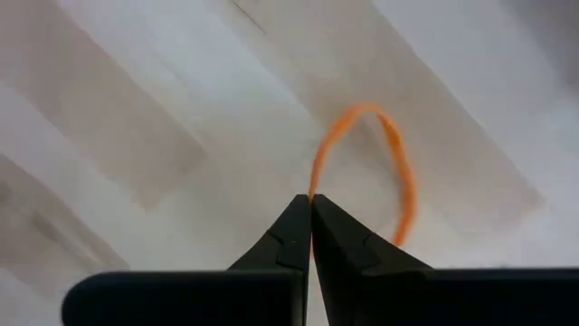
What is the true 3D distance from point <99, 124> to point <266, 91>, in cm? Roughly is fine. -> 8
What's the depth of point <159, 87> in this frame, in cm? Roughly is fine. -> 12
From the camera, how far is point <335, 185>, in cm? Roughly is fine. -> 13
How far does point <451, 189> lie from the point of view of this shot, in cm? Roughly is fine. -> 12
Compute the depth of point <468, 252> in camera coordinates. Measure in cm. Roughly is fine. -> 13
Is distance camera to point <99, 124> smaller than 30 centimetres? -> yes
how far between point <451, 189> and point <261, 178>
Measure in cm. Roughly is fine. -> 8
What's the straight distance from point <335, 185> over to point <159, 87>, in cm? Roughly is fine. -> 8
